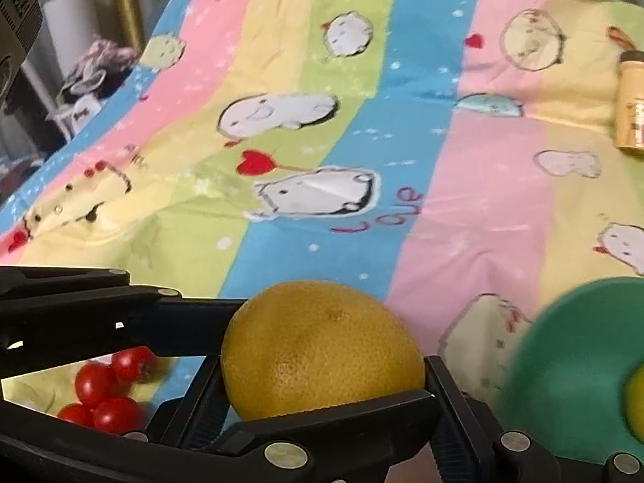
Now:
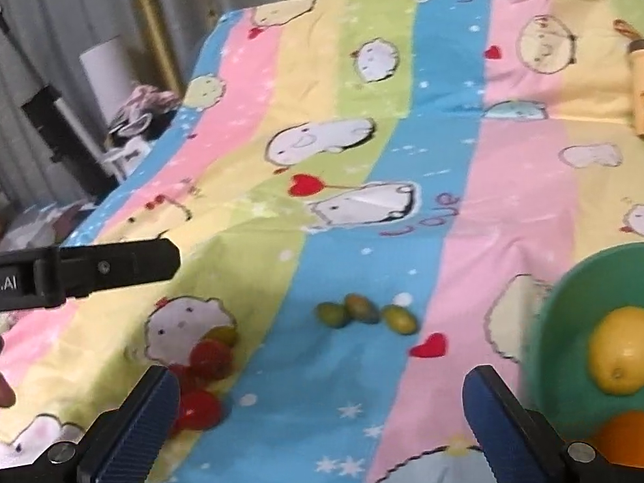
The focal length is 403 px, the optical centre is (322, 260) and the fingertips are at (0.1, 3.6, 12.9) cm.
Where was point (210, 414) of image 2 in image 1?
[129, 420]
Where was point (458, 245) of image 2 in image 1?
[417, 250]
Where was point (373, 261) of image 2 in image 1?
[320, 259]
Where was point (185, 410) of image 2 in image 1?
[102, 415]
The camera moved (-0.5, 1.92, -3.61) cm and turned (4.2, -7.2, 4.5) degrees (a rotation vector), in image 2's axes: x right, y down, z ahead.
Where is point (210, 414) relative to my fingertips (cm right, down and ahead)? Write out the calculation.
In image 1: (129, 420)
Lens distortion: too large to triangulate
Depth ≈ 25.2 cm
Right of the camera ≈ -7.6 cm
Down from the camera ≈ 10.5 cm
Offset = (right, down, depth) − fingertips = (-7.6, 10.5, 25.2) − (0.1, 3.6, 12.9) = (-7.7, 6.9, 12.3) cm
Between the fingers? no
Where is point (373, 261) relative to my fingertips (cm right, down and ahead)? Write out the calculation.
In image 1: (320, 259)
Lens distortion: small
Without the rotation = (320, 259) rotated by (-4.2, 7.2, -4.5) degrees = (372, 287)
Shift in y = 287 − 261 = 26 px
Pixels from centre = 287 − 260 = 27 px
Depth = (focal length × move down − pixels from centre × move ahead) ÷ shift = (403 × 1.92 − 27 × (-3.61)) ÷ 26 = (773.76 − (-97.47)) ÷ 26 = 871.23 ÷ 26 = 33.5 cm
Right of the camera = (x − centre x) × depth ÷ focal length = (373 − 322) × 33.5 ÷ 403 = 4.2 cm
Down from the camera = (y − centre y) × depth ÷ focal length = (261 − 260) × 33.5 ÷ 403 = 0.1 cm
Offset = (right, down, depth) − fingertips = (4.2, 0.1, 33.5) − (0.1, 3.6, 12.9) = (4.1, -3.5, 20.6) cm
Between the fingers? no
